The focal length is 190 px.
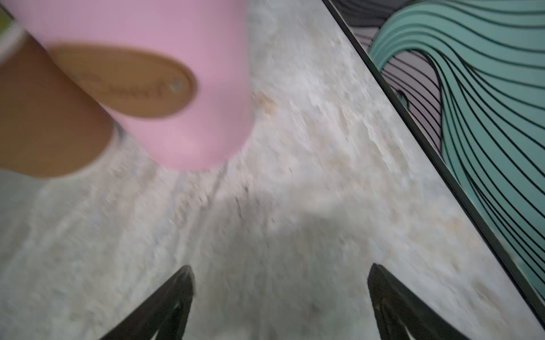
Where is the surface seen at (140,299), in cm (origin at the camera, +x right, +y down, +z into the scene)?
(-9.1, 8.0, 12.4)

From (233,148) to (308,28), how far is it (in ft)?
0.698

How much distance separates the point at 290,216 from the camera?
0.157 m

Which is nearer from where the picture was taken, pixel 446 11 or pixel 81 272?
pixel 81 272

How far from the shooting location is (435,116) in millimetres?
257

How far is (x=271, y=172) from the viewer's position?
17.1 centimetres

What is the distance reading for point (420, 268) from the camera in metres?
0.150

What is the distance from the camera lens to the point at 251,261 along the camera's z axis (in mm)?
140

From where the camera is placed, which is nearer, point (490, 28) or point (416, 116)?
point (490, 28)

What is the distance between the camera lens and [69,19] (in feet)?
0.210

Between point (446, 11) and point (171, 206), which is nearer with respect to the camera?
point (171, 206)

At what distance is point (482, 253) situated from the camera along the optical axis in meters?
0.161

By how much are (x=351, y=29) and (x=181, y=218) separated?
413mm

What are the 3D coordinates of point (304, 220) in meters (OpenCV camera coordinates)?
(0.020, 0.041, 0.156)

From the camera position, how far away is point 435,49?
24.2cm

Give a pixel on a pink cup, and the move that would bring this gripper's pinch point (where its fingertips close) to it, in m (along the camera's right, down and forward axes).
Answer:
(165, 73), offset (-0.050, -0.090, -0.009)

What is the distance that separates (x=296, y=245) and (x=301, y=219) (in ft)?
0.064
